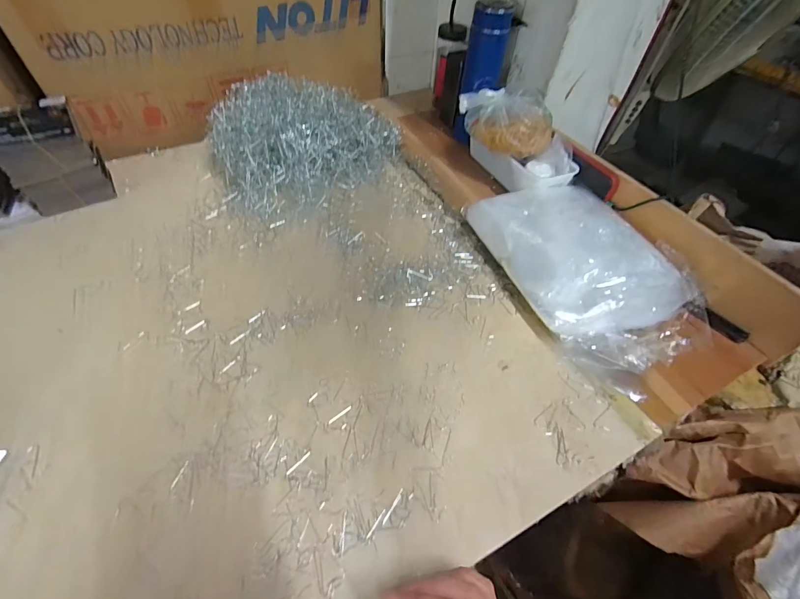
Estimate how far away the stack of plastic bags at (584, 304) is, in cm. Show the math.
Endpoints: (496, 195), (671, 359)
Actual size ≈ 33.2 cm
Size in pixels = sqrt((671 - 496)^2 + (359 - 195)^2) = 240 px
Focal length ≈ 390 px
Depth = focal length * actual size / size in pixels = 390 * 33.2 / 240 = 54.0 cm
